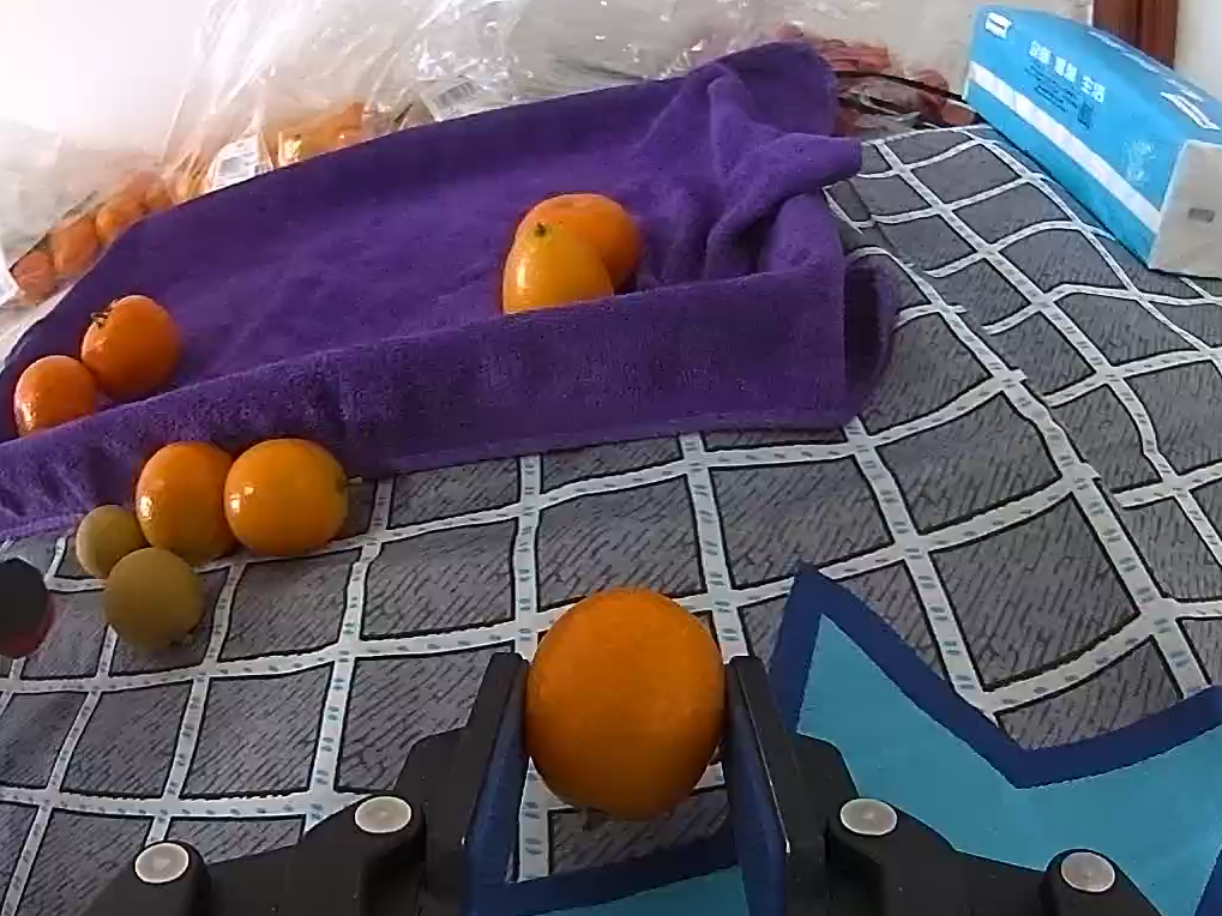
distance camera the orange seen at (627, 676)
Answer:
0.102 meters
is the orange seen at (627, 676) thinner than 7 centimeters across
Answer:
yes
